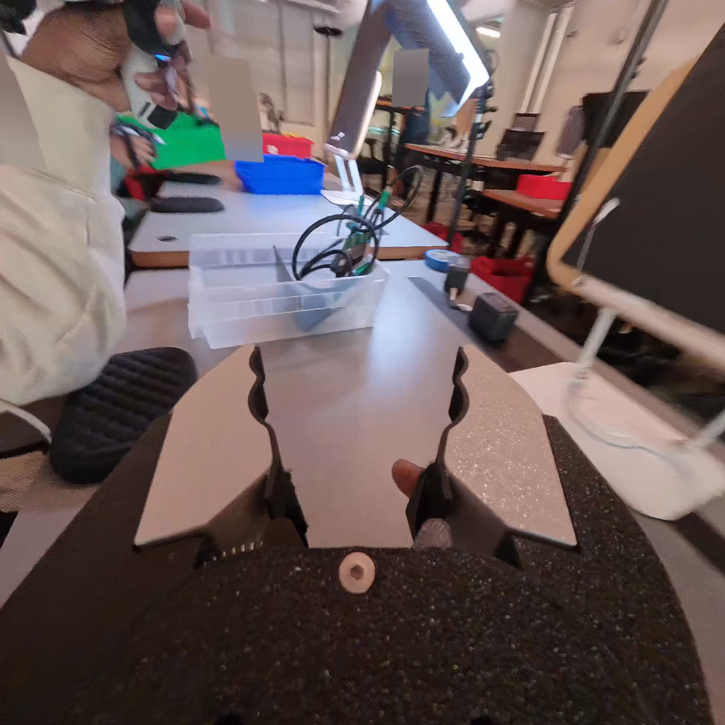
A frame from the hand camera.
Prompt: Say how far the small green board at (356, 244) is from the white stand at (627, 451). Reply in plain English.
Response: It comes to 485 millimeters.

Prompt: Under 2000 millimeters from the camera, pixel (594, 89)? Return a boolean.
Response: false

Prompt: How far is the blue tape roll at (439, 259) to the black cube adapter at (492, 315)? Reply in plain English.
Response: Roughly 310 millimeters.

